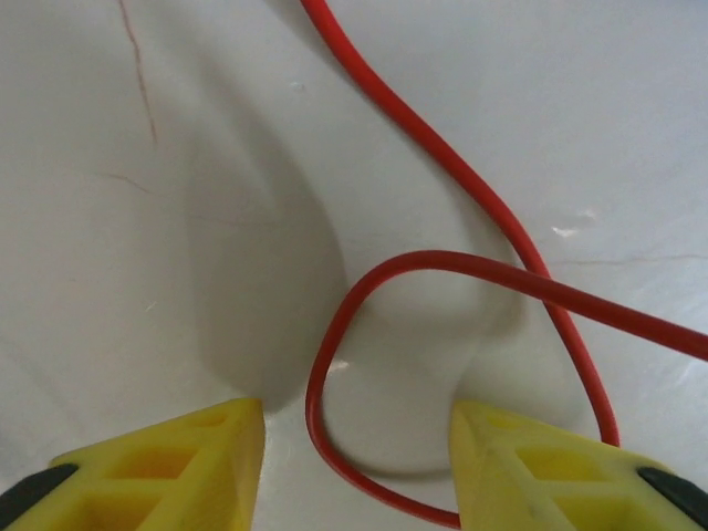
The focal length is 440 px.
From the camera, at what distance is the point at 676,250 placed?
77 millimetres

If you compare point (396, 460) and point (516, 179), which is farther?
point (396, 460)

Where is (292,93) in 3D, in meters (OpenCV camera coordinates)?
(-0.010, -0.028, 0.072)

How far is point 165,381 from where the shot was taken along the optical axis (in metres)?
0.096

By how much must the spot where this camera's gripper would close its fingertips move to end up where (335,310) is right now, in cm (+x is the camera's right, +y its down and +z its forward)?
(-0.5, -2.5, -0.8)

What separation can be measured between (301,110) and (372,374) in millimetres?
54

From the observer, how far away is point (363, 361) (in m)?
0.090

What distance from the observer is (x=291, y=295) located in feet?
0.280

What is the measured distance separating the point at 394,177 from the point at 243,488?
0.063m

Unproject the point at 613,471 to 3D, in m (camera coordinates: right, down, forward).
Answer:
(0.038, 0.030, 0.063)

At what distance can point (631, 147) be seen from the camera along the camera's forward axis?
0.071m

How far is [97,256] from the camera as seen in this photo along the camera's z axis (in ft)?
0.280

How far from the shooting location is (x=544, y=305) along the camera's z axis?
0.082m

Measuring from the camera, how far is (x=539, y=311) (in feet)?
0.272

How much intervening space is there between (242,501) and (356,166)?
0.065m

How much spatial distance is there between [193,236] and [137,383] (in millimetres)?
39

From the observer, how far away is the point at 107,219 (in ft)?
0.270

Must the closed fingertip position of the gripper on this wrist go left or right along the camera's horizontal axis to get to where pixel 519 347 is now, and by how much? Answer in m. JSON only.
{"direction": "right", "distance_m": 0.032}

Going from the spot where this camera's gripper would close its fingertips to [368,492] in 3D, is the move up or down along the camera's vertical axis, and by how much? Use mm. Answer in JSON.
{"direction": "down", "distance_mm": 19}

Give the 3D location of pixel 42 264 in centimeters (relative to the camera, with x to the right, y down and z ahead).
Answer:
(-6.3, 0.0, 8.7)

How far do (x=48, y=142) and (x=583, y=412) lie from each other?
117 mm

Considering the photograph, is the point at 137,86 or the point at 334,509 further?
the point at 334,509

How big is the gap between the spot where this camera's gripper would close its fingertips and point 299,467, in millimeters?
21

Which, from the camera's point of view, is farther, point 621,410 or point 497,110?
point 621,410
